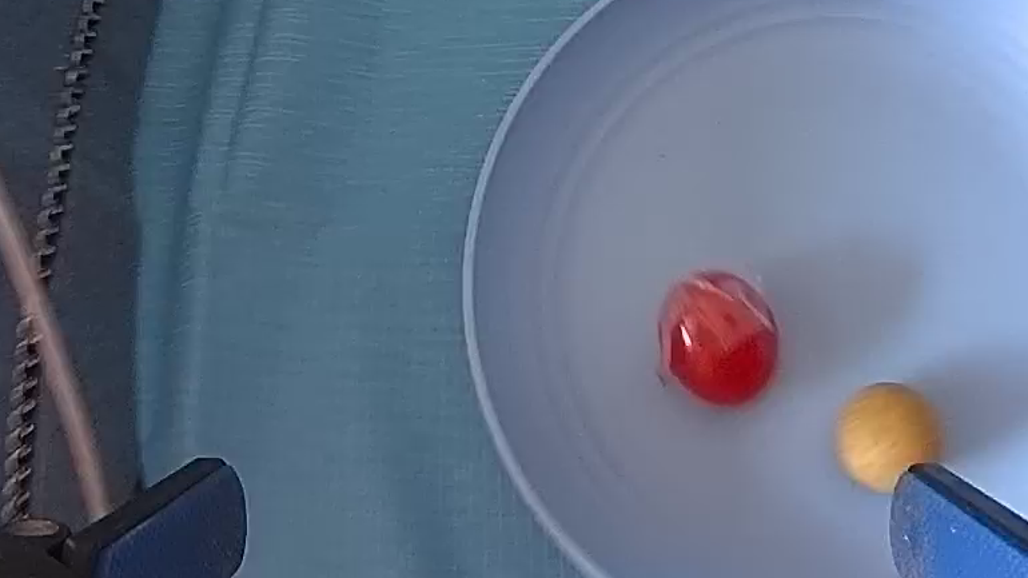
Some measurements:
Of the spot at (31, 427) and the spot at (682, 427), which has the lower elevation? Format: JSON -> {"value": "spot at (682, 427)"}
